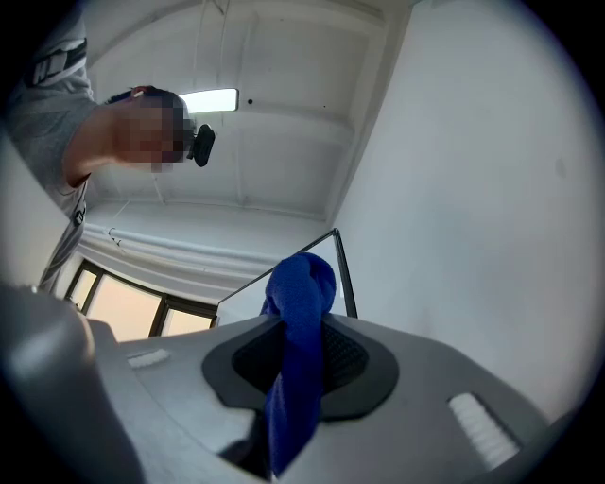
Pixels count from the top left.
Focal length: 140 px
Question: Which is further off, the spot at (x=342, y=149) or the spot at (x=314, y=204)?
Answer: spot at (x=314, y=204)

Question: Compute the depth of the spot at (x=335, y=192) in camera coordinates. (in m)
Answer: 1.97

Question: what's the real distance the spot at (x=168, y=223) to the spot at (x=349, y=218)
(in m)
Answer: 2.42

